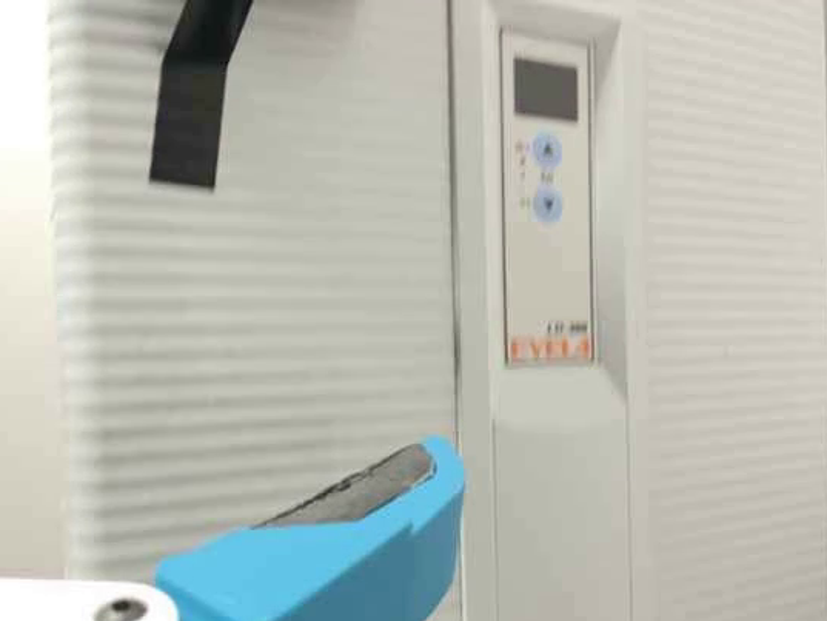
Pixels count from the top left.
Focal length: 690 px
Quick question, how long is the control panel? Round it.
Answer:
11 cm
